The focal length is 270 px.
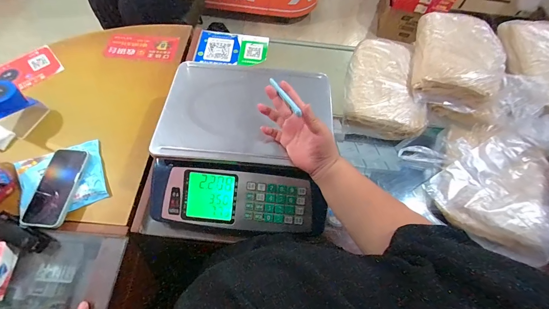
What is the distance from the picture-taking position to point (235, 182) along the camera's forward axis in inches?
20.57

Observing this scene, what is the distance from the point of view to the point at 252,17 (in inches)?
82.49

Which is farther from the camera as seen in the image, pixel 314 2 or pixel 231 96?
pixel 314 2

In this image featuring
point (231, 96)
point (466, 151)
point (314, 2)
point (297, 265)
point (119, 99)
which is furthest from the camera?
point (314, 2)

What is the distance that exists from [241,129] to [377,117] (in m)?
0.34

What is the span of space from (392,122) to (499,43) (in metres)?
0.39

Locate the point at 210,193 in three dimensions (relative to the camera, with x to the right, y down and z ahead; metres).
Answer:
(-0.124, 0.076, 0.527)

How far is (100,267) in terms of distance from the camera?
51.9 centimetres

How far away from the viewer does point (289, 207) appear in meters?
0.52

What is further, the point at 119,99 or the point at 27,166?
the point at 119,99

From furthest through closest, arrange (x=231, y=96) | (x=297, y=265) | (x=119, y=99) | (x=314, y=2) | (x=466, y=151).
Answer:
(x=314, y=2)
(x=119, y=99)
(x=466, y=151)
(x=231, y=96)
(x=297, y=265)

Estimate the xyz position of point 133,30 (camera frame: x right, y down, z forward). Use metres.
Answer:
(-0.416, -0.367, 0.801)

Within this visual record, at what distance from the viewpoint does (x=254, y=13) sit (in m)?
2.05

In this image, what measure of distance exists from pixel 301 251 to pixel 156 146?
334 millimetres

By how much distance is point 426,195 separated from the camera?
2.013 feet

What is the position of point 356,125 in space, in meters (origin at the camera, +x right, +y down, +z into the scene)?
(0.199, -0.070, 0.661)

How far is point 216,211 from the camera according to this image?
529 mm

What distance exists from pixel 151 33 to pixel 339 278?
2.678ft

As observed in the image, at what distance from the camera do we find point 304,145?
1.512 ft

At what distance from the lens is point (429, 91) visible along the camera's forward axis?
66.9 centimetres

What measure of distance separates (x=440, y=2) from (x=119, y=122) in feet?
7.12

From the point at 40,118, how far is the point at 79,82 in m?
0.13

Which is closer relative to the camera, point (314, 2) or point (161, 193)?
point (161, 193)
